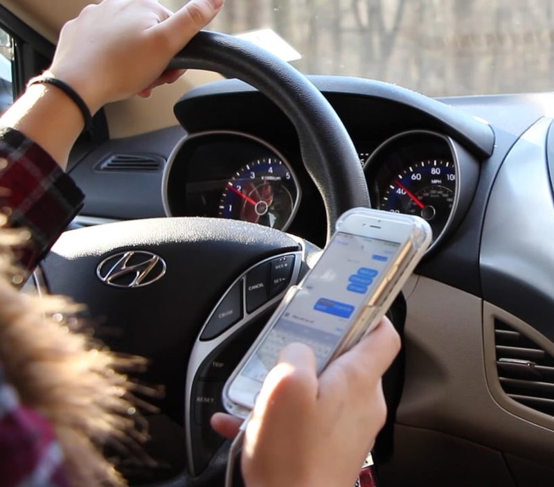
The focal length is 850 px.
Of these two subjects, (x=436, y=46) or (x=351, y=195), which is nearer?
(x=351, y=195)

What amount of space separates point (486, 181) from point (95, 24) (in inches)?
27.6

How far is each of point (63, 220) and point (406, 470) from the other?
0.81 m

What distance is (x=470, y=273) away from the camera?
1260 mm

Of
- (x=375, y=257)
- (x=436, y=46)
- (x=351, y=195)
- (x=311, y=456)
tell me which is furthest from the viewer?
(x=436, y=46)

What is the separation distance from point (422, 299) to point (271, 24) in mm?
842

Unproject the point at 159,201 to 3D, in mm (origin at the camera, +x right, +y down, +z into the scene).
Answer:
(-249, -88, 1798)

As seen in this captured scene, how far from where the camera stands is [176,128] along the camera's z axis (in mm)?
1955

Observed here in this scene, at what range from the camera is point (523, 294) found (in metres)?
1.20

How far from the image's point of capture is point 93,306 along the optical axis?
1.00m

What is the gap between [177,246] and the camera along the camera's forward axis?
1026mm

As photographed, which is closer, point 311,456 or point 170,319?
point 311,456

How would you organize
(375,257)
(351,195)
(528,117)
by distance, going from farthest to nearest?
1. (528,117)
2. (351,195)
3. (375,257)

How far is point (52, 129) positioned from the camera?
2.71 ft

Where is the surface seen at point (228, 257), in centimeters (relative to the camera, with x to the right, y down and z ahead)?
(-6, 2, 101)

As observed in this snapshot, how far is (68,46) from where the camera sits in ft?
2.87

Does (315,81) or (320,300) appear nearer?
(320,300)

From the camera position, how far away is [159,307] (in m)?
1.00

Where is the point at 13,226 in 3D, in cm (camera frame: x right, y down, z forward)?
(-24, -2, 79)

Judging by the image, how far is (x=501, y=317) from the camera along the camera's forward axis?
48.3 inches

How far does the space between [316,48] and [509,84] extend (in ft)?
1.36

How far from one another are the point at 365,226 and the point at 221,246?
276 mm

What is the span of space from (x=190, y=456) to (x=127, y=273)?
227 mm
